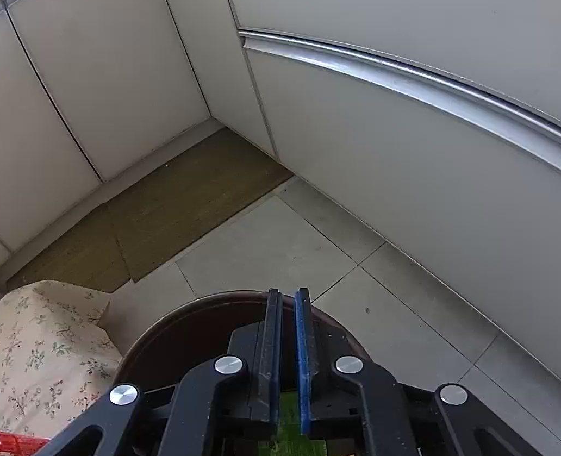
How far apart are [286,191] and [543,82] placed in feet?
2.215

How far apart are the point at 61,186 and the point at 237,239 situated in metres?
0.577

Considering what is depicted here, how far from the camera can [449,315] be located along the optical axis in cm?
51.6

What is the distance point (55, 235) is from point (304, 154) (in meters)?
0.846

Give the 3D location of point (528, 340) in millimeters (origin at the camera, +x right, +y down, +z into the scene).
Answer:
(336, 157, 346)

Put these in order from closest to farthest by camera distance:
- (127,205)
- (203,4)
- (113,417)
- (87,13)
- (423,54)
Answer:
(113,417), (423,54), (203,4), (87,13), (127,205)

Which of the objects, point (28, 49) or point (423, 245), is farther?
point (28, 49)

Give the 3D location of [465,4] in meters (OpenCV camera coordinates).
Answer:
(0.149, -0.180, 0.195)

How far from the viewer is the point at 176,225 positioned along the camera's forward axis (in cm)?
84.1

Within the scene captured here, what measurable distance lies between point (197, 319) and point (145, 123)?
2.532ft

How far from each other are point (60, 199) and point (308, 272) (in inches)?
30.25

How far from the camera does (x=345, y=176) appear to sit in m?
0.546

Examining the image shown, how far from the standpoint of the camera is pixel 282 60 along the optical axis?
0.482 meters

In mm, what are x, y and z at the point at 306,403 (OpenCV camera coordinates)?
(6, 41, 70)

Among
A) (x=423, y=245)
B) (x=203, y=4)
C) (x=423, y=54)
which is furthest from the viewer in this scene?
(x=203, y=4)

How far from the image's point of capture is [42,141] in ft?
2.405

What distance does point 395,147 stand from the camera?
1.290 feet

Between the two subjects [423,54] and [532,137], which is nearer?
[532,137]

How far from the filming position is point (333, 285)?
2.039ft

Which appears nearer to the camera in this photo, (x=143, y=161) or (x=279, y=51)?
(x=279, y=51)

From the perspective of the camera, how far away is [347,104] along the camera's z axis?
1.382ft

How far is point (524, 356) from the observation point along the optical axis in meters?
0.419

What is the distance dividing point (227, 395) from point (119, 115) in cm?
95.6
